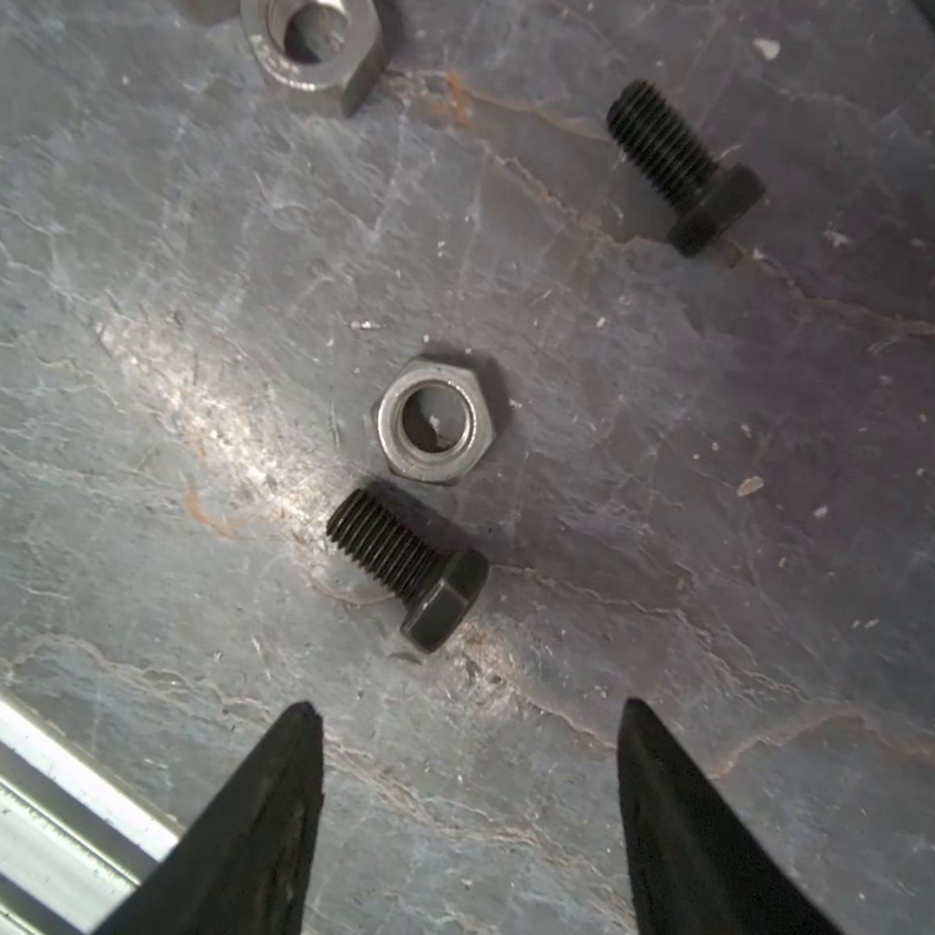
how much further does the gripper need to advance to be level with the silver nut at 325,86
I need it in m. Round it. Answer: ~0.05m
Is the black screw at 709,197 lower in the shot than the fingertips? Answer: No
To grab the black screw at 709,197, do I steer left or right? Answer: Right
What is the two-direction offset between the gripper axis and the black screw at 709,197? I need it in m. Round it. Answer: 0.05m to the right, 0.08m up
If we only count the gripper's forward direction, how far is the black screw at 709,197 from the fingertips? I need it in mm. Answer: ~46mm
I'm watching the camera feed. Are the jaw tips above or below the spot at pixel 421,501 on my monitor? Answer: Below
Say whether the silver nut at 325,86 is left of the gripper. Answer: Yes
